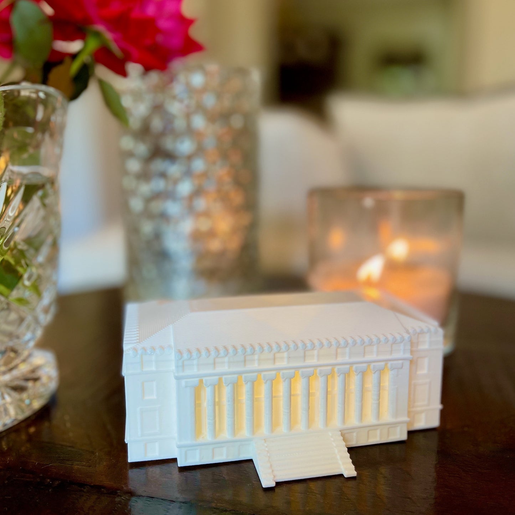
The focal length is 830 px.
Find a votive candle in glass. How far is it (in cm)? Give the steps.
Pixel: (388, 246)
Endpoints: (309, 219), (456, 269)
Span in the image = sqrt((456 - 309)^2 + (269 - 219)^2) = 155 px
Real span ≈ 8.8 cm
Distance from the camera = focal length * real span / span in the image = 830 * 8.8 / 155 = 47.1 cm
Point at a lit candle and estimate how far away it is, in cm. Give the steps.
Pixel: (390, 278)
Endpoints: (314, 267), (451, 289)
Span in the image = sqrt((451 - 314)^2 + (289 - 267)^2) = 139 px
Real span ≈ 7.8 cm
Distance from the camera = focal length * real span / span in the image = 830 * 7.8 / 139 = 46.6 cm
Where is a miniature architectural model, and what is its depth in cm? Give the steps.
Pixel: (275, 380)
Endpoints: (125, 385), (439, 377)
Span in the image = sqrt((439 - 125)^2 + (385 - 377)^2) = 314 px
Real span ≈ 13.6 cm
Distance from the camera = focal length * real span / span in the image = 830 * 13.6 / 314 = 35.9 cm
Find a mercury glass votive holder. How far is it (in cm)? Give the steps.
Pixel: (192, 181)
Endpoints: (188, 297), (196, 63)
Span in the image = sqrt((196 - 188)^2 + (297 - 63)^2) = 234 px
Real span ≈ 14.7 cm
Distance from the camera = focal length * real span / span in the image = 830 * 14.7 / 234 = 52.1 cm
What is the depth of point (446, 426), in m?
0.386
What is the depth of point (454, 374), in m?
0.442
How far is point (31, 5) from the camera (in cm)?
38.2
